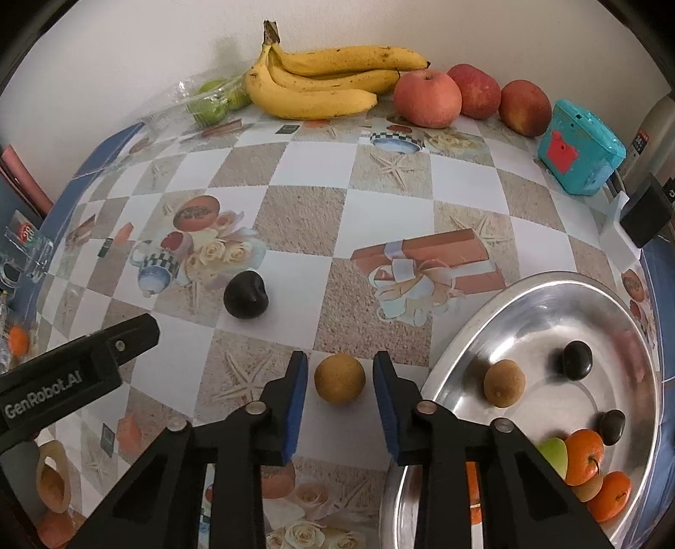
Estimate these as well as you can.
What's the camera depth reading for the spot at column 332, row 365, in cm? Just the number.
Answer: 12.1
Give me the depth of the spot at column 144, row 266. (Unit: cm) Just the number.
Answer: 18.8
Of the spot at column 208, row 224 and the spot at column 295, row 485, which has the smaller depth?
Answer: spot at column 295, row 485
I want to know how far the spot at column 197, row 483 is from the camera. (Unit: cm) Just the number.
Answer: 4.9
